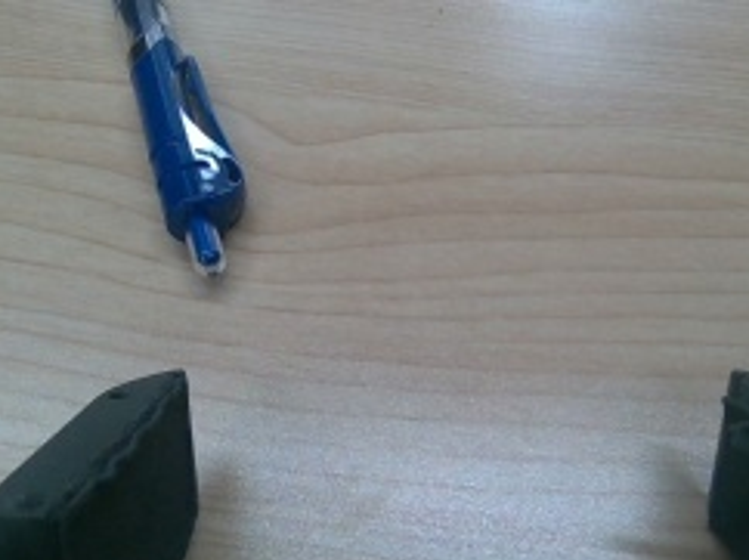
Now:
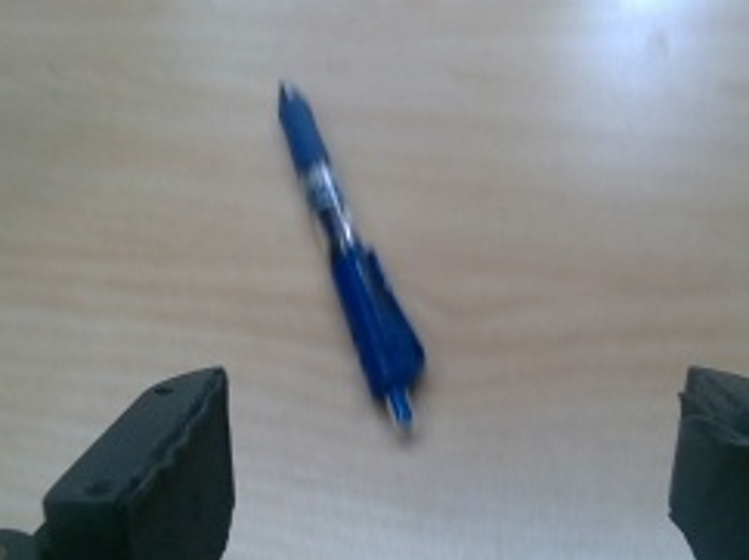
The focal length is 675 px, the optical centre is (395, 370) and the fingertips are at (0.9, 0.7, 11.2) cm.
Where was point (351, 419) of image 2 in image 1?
[145, 261]
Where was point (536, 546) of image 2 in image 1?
[368, 423]
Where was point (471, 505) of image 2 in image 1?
[292, 371]
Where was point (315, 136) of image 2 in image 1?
out of view
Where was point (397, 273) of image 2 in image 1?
[223, 89]
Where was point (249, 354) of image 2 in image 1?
[20, 183]
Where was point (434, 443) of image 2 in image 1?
[250, 293]
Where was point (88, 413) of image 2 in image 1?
out of view
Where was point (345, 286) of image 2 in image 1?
[148, 95]
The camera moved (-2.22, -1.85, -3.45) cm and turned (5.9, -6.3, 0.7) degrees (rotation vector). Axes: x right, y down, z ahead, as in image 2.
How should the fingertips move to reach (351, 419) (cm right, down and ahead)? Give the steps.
Same point in image 1: (145, 261)
Lens distortion: small
Corrected for the turn = (145, 261) rotated by (-5.9, 6.3, -0.7) degrees = (228, 336)
Disparity in x = 228 − 351 = -123 px
Pixels from centre = 228 − 395 = -167 px
Depth = (focal length × move right − pixels from centre × move ahead) / disparity = (675 × (-2.22) − (-167) × (-3.45)) / (-123) = (-1498.5 − 576.15) / (-123) = -2074.65 / (-123) = 16.9 cm
Right of the camera = (x − centre x) × depth / focal length = (351 − 395) × 16.9 / 675 = -1.1 cm
Down from the camera = (y − centre y) × depth / focal length = (419 − 370) × 16.9 / 675 = 1.2 cm
From the fingertips = (right, down, depth) − fingertips = (-1.1, 1.2, 16.9) − (0.9, 0.7, 11.2) = (-2.0, 0.5, 5.7) cm
Between the fingers? no
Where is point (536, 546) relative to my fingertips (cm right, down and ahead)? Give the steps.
Same point in image 1: (368, 423)
Lens distortion: small
Corrected for the turn = (368, 423) rotated by (-5.9, 6.3, -0.7) degrees = (444, 494)
Disparity in x = 444 − 536 = -92 px
Pixels from centre = 444 − 395 = 49 px
Depth = (focal length × move right − pixels from centre × move ahead) / disparity = (675 × (-2.22) − 49 × (-3.45)) / (-92) = (-1498.5 − (-169.05)) / (-92) = -1329.45 / (-92) = 14.5 cm
Right of the camera = (x − centre x) × depth / focal length = (536 − 395) × 14.5 / 675 = 3.0 cm
Down from the camera = (y − centre y) × depth / focal length = (546 − 370) × 14.5 / 675 = 3.8 cm
From the fingertips = (right, down, depth) − fingertips = (3.0, 3.8, 14.5) − (0.9, 0.7, 11.2) = (2.1, 3.1, 3.3) cm
Between the fingers? no
